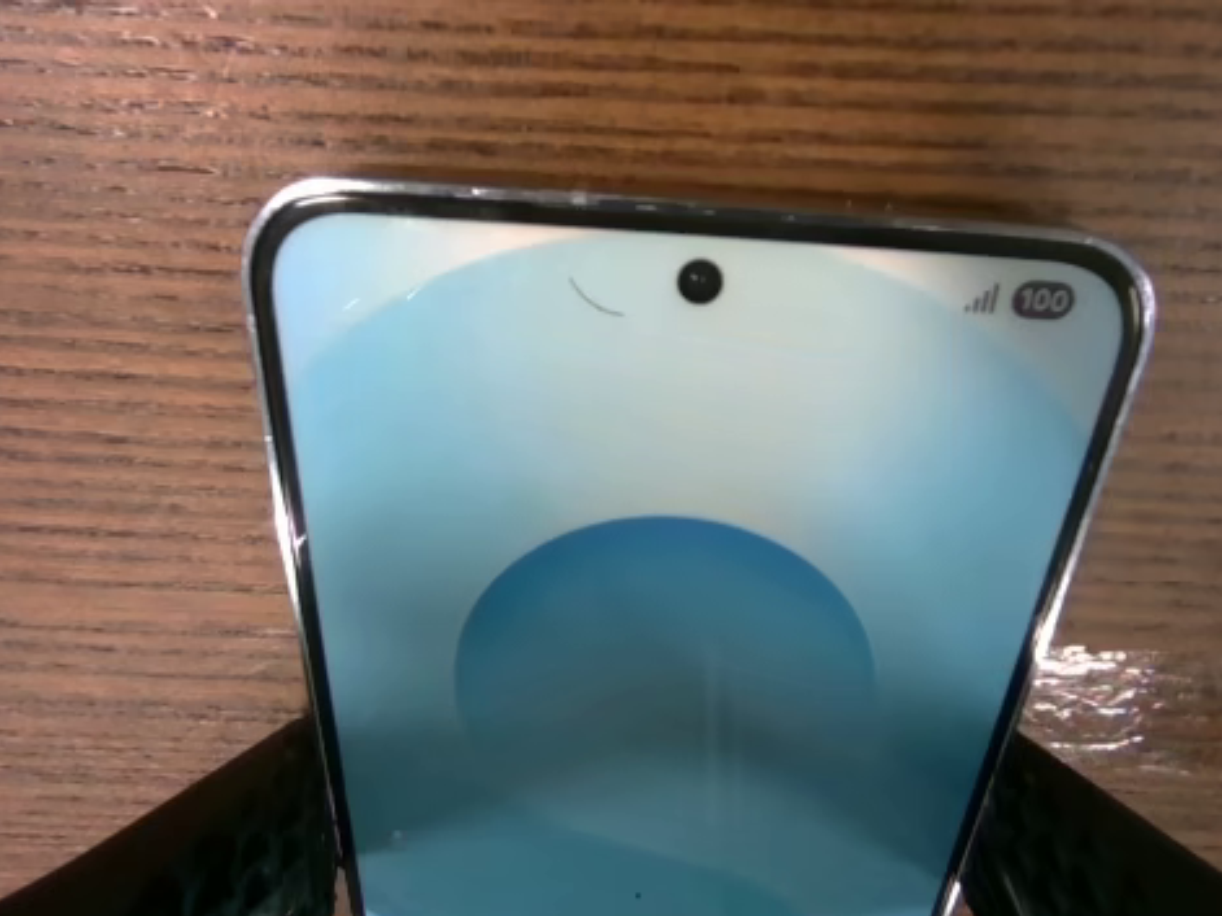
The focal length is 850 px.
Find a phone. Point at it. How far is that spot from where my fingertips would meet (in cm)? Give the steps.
Where the fingertips would meet: at (648, 768), depth ≈ 9.5 cm
Phone: at (694, 442), depth ≈ 6.7 cm
Forward = object depth − fingertip depth = 6.7 − 9.5 = -2.8 cm
Right of the fingertips ≈ 0.4 cm
Down from the fingertips ≈ -3.6 cm
Total distance = √(forward² + right² + down²) = √((-2.8)² + 0.4² + (-3.6)²) = 4.6 cm
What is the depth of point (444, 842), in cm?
8.7
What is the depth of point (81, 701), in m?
0.093
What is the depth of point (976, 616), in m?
0.074
